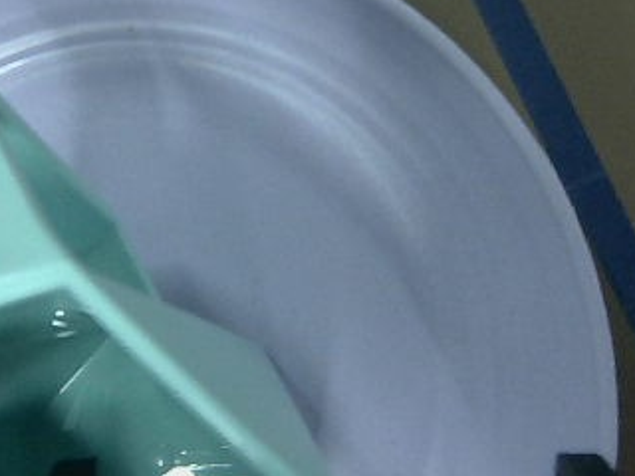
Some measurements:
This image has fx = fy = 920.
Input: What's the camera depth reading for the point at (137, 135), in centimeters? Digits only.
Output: 20.4
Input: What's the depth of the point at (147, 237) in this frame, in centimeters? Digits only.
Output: 20.4
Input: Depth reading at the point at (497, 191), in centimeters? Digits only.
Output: 18.9
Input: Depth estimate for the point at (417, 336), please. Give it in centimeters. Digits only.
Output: 20.0
